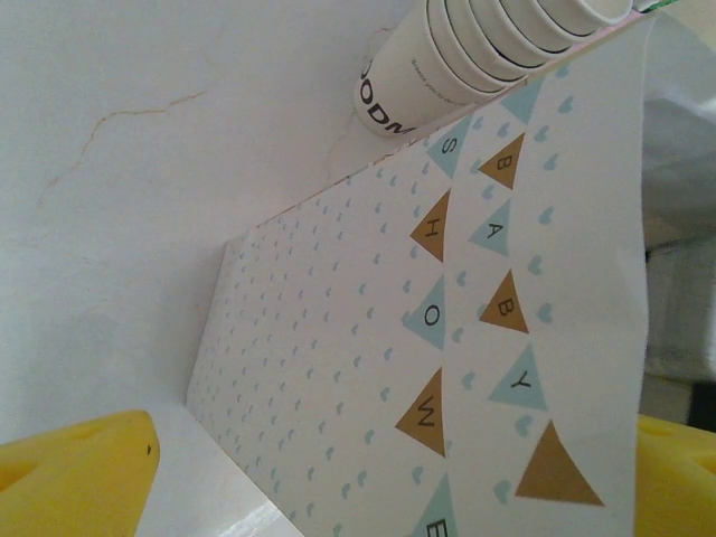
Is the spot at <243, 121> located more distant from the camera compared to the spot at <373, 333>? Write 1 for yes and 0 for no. 1
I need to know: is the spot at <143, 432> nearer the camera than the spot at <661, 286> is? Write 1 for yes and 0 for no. 1
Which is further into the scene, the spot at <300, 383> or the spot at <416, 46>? spot at <416, 46>
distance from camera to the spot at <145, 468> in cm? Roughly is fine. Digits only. 9
